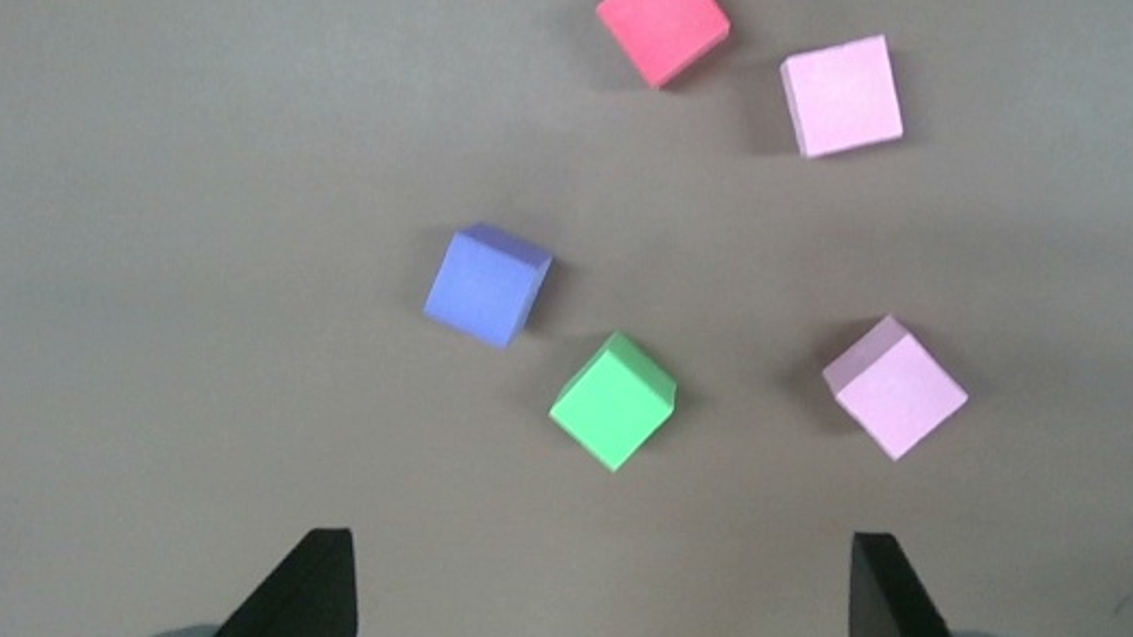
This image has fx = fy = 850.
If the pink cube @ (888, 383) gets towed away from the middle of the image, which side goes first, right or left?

Right.

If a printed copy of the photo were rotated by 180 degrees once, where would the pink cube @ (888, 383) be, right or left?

Left.

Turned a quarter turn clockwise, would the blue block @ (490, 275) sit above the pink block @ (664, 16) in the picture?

Yes.

